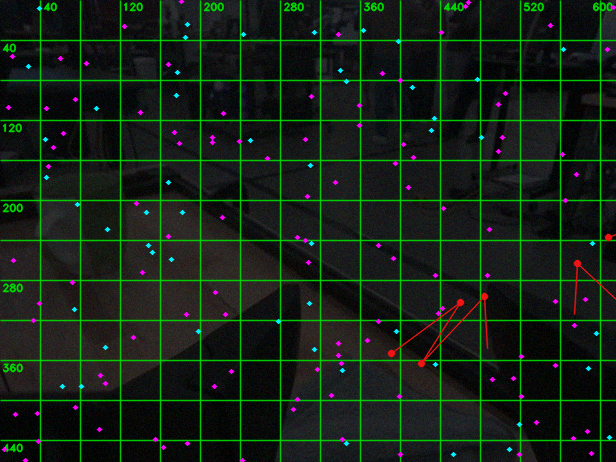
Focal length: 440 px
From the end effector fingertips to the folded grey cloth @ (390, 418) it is 9.3 in.
